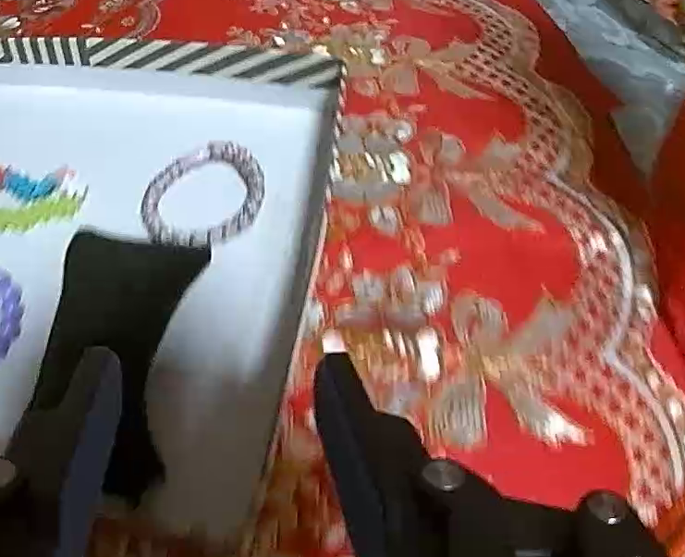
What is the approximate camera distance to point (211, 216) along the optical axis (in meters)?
0.25

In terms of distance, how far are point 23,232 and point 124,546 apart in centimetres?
15.3

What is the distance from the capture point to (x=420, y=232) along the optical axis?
0.26 m

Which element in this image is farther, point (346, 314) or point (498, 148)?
point (498, 148)

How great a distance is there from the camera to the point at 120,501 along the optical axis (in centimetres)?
16.8

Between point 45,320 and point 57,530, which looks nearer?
point 57,530

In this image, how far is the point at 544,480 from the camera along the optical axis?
0.642ft

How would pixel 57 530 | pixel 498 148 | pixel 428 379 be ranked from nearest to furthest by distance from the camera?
1. pixel 57 530
2. pixel 428 379
3. pixel 498 148

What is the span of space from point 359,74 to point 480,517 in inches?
11.67

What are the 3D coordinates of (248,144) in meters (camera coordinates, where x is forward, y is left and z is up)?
(0.278, 0.047, 0.068)

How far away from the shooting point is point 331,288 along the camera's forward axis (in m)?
0.24

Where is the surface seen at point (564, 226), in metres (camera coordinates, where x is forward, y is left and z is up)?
(0.268, -0.112, 0.023)

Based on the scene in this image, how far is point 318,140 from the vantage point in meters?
0.28

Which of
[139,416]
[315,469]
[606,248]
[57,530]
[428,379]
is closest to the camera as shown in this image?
[57,530]

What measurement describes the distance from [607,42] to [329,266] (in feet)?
1.09

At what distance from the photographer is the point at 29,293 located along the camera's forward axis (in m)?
0.21

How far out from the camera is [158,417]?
0.638 ft

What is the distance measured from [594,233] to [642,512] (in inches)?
5.34

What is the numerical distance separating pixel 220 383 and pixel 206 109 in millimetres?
159

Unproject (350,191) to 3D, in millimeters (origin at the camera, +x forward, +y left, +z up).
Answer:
(270, -4, 41)

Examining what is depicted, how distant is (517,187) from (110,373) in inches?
9.13

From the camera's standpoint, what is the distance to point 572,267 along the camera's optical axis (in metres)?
0.25

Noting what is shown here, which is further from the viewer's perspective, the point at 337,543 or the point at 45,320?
the point at 45,320
